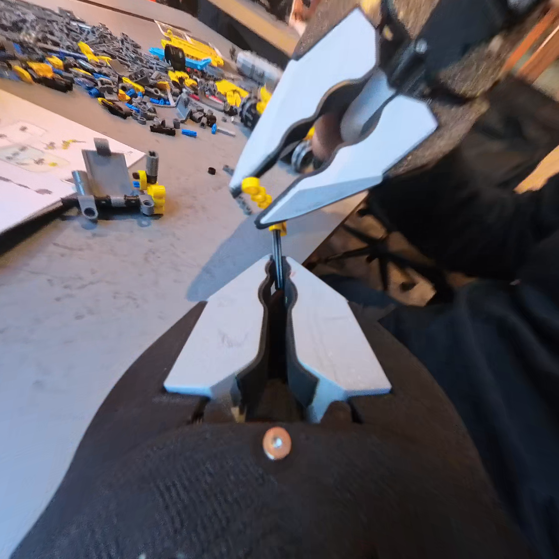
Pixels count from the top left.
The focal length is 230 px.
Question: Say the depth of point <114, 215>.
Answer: 16.1 cm

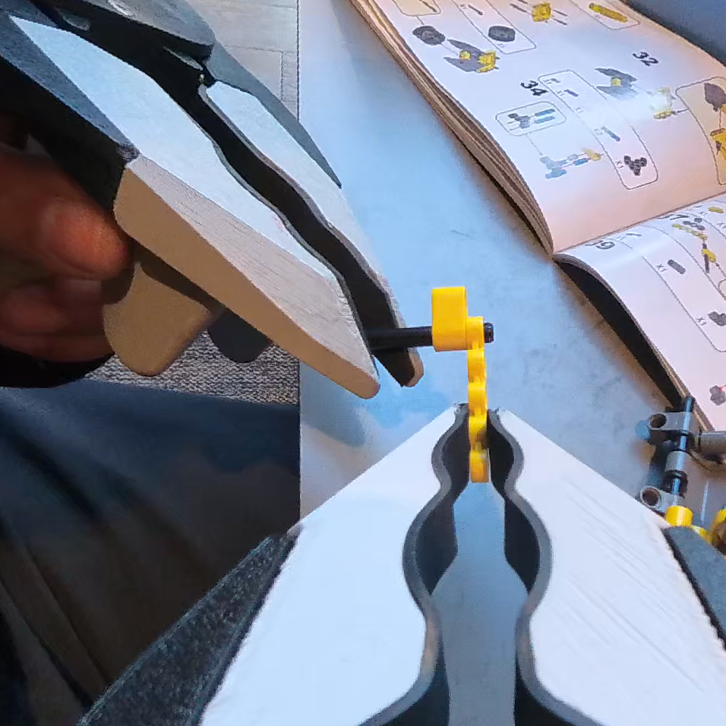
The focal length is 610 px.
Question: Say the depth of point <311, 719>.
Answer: 6.4 cm

